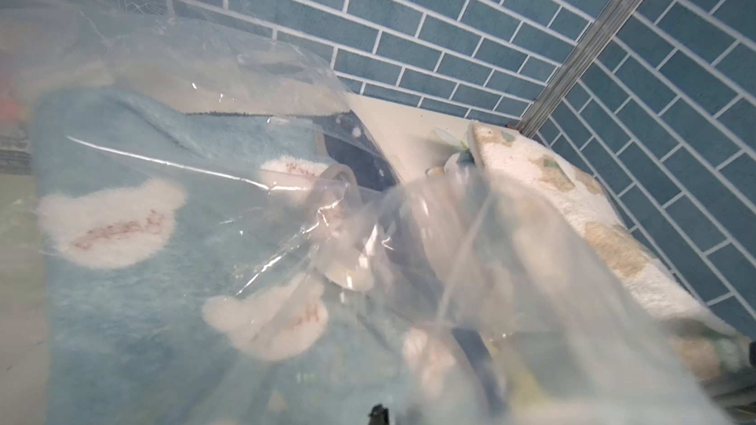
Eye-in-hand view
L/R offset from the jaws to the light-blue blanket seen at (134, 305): left: 12.1 cm
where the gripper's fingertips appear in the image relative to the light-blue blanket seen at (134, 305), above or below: below
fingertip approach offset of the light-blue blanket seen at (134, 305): 5.0 cm
